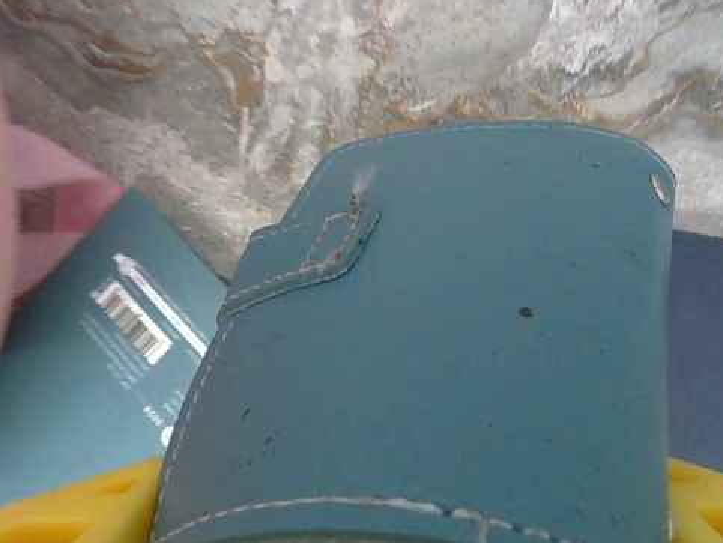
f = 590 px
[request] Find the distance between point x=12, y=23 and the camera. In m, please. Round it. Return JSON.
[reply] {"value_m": 0.23}
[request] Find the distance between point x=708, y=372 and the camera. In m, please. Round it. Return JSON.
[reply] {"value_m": 0.17}
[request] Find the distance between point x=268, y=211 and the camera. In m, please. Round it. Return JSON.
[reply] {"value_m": 0.21}
